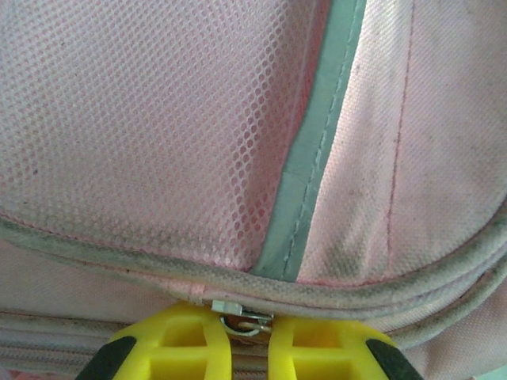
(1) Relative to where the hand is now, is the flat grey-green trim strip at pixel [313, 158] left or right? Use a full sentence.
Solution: To line up with the flat grey-green trim strip at pixel [313, 158], the gripper must shift right.
